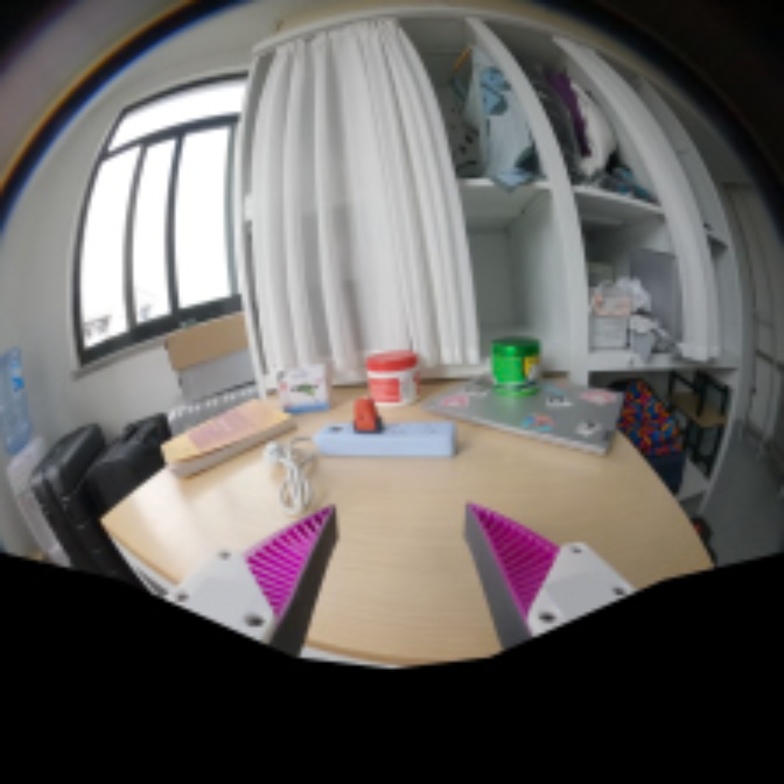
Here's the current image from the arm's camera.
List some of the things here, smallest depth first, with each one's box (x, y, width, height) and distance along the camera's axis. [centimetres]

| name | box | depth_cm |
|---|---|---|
| white cable | [262, 438, 53, 76] | 32.1 |
| blue power strip | [315, 420, 140, 38] | 37.3 |
| red plug adapter | [354, 399, 28, 35] | 39.0 |
| silver laptop | [420, 378, 203, 77] | 39.4 |
| green jar | [490, 336, 49, 60] | 48.0 |
| thick book | [161, 399, 133, 77] | 50.9 |
| red and white jar | [368, 350, 52, 56] | 54.5 |
| small white box | [276, 364, 56, 49] | 58.8 |
| small white box | [588, 315, 42, 35] | 59.8 |
| white curtain | [252, 21, 228, 350] | 60.4 |
| cardboard box | [164, 312, 84, 59] | 87.4 |

